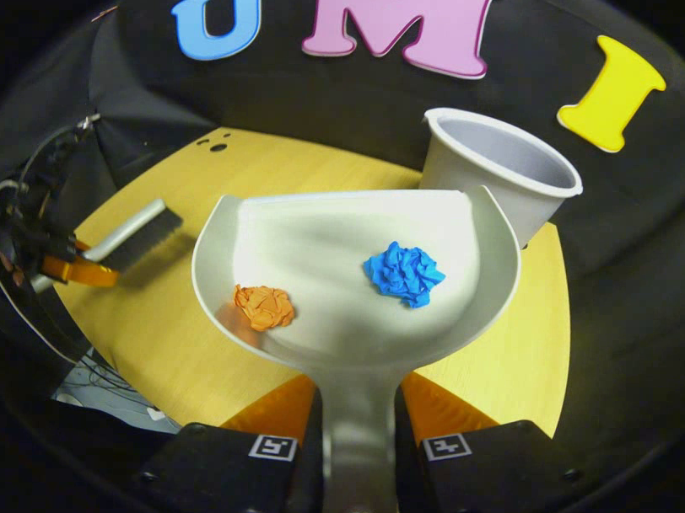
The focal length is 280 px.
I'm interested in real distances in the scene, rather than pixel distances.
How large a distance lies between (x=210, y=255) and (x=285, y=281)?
54 mm

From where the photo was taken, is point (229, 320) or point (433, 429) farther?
point (229, 320)

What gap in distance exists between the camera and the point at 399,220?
0.604 ft

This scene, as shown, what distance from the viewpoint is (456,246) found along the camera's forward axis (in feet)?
0.569

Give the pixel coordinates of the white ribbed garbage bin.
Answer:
(490,165)

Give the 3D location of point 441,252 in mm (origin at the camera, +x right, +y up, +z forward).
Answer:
(67, 3, 174)

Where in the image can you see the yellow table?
[171, 338]

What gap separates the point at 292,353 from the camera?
136 millimetres

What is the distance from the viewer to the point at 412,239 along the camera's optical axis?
0.179 m

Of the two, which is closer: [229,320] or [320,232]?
[229,320]

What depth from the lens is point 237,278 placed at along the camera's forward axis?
0.575 feet

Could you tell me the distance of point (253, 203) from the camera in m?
0.195

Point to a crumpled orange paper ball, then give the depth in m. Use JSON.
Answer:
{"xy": [263, 307], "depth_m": 0.160}

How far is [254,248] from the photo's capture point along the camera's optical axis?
0.613ft

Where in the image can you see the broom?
(133, 233)

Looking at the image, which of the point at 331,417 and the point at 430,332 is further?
the point at 430,332

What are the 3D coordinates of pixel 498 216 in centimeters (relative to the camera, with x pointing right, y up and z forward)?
(10.3, 3.0, 15.5)

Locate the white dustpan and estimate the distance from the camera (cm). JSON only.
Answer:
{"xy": [356, 255], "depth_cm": 17.9}

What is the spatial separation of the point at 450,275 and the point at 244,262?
142mm

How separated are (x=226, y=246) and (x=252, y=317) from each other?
6.1 cm

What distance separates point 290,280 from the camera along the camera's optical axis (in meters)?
0.175

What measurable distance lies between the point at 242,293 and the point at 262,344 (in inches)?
1.97
